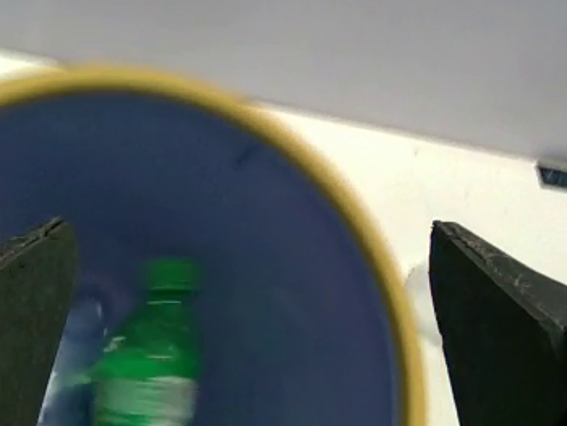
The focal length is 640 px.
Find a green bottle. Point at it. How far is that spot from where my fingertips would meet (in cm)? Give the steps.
Where the fingertips would meet: at (250, 234), depth ~ 14.9 cm
Green bottle: at (144, 410), depth ~ 32.7 cm
Ahead = object depth - fingertip depth = 32.7 - 14.9 = 17.8 cm
Right of the fingertips ~ -6.1 cm
Down from the fingertips ~ 11.1 cm
Distance = sqrt(ahead**2 + right**2 + down**2) = sqrt(17.8**2 + (-6.1)**2 + 11.1**2) = 21.8 cm
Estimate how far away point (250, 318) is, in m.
0.363
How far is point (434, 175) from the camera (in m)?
0.750
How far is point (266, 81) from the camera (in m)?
0.626
